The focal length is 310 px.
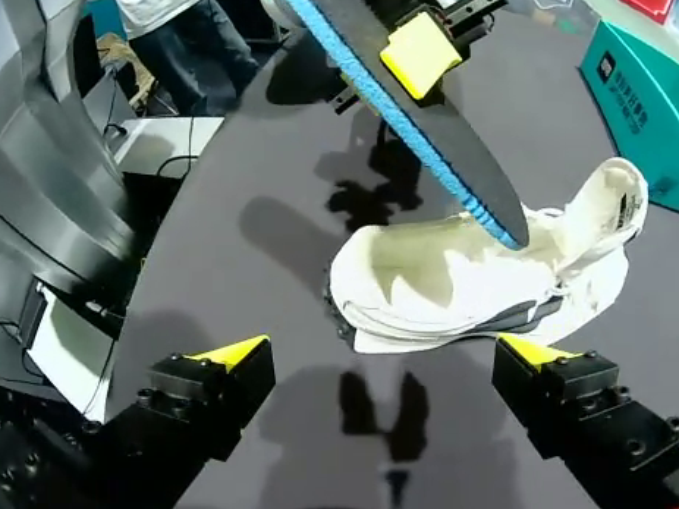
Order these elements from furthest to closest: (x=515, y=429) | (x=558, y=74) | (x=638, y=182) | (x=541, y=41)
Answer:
(x=541, y=41), (x=558, y=74), (x=515, y=429), (x=638, y=182)

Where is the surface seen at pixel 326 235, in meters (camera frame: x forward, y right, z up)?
(0.313, -0.013, 0.019)

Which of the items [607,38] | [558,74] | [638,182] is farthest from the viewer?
[558,74]

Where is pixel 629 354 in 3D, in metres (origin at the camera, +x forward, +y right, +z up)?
(0.211, 0.303, -0.119)

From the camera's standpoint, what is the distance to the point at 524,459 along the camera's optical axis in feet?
0.642

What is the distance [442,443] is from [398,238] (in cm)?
17.8

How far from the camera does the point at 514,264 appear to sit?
0.197 metres

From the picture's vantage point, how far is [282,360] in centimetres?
26.5

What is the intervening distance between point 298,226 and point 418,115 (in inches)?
9.65

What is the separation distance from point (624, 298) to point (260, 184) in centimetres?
44.6

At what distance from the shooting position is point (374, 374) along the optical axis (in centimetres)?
25.1

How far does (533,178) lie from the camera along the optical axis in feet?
1.043

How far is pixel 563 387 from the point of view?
0.061 metres

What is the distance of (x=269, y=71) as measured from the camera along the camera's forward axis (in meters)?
0.458

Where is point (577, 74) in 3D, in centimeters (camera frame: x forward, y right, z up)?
(41.7, 47.8, 36.9)

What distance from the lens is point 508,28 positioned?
0.504m

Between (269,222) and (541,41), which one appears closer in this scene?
(269,222)

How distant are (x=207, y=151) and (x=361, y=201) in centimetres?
23.1

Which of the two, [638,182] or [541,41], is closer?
[638,182]

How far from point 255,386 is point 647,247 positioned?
1.495ft

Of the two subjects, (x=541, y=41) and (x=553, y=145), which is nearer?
(x=553, y=145)

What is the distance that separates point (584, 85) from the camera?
39.9cm

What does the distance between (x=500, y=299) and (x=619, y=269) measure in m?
0.161
